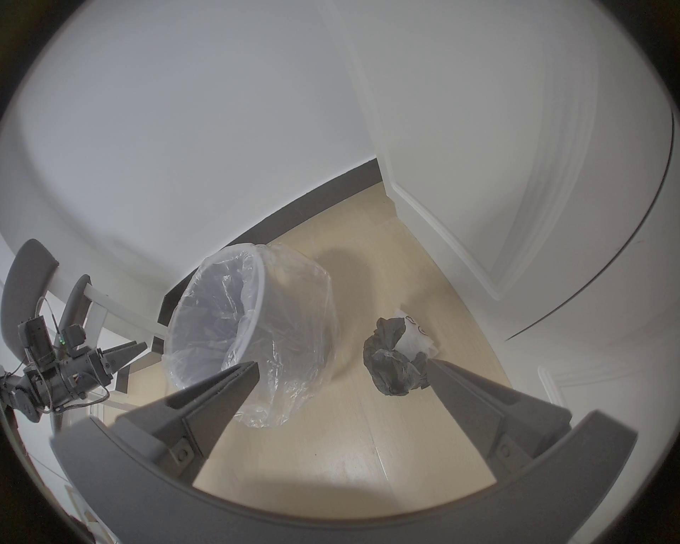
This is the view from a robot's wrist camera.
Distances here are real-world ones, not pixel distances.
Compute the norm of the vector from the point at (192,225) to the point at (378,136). 63.8 cm
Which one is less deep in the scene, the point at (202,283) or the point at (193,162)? The point at (202,283)
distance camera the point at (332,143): 47.7 cm
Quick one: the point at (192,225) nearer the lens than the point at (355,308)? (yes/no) No
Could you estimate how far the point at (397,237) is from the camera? 46.4 cm
